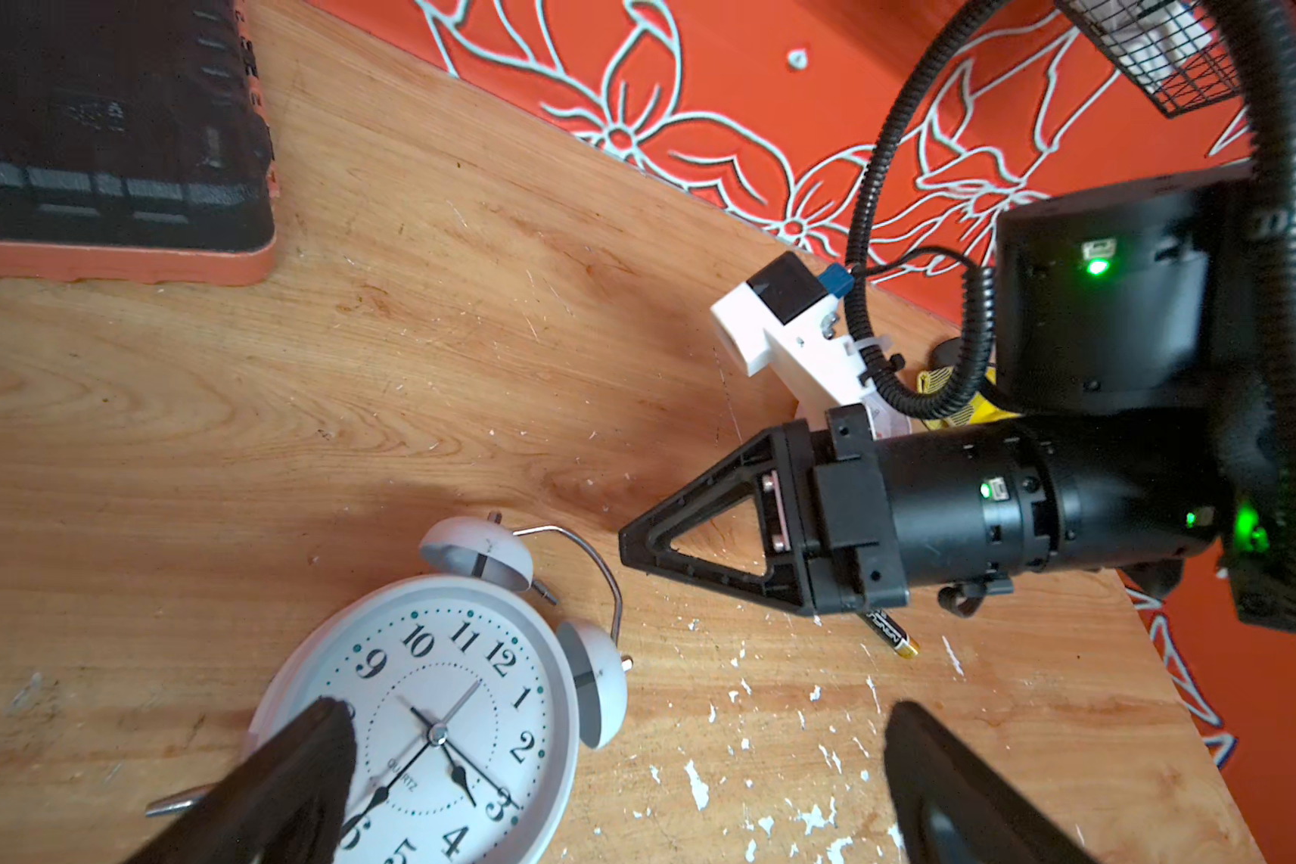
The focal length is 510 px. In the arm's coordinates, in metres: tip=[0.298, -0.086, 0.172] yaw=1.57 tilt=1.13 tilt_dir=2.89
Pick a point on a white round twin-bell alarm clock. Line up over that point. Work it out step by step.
White round twin-bell alarm clock: pixel (438, 738)
Where the gripper would land: (483, 765)
Gap right in the image ≈ -0.016 m
Gap up in the image ≈ 0.007 m
Image right, in the arm's axes = (cos(yaw), sin(yaw)) = (cos(1.57), sin(1.57)) = (0.001, 1.000)
Image up, in the arm's axes = (-sin(yaw), cos(yaw)) = (-1.000, 0.001)
Move = gap right * image right + gap up * image up = -0.016 * (0.001, 1.000) + 0.007 * (-1.000, 0.001) = (-0.007, -0.016) m
New position = tip + move = (0.298, -0.086) + (-0.007, -0.016) = (0.291, -0.102) m
Distance to move = sqrt((-0.007)^2 + (-0.016)^2) = 0.017 m
Lined up already (within 0.02 m)? 0.017 < 0.02, so yes
